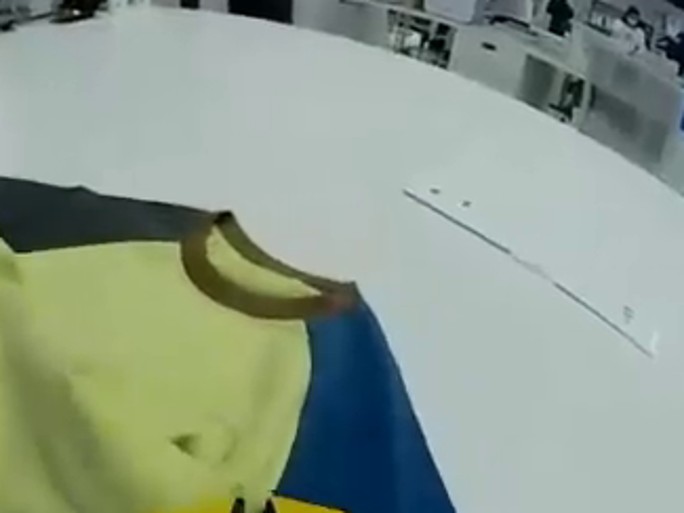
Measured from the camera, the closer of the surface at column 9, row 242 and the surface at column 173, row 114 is the surface at column 9, row 242.
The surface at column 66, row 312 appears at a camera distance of 245 mm.
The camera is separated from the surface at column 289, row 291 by 293 mm.
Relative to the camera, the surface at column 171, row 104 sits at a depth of 553 mm.
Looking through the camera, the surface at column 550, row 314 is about 337 mm away.
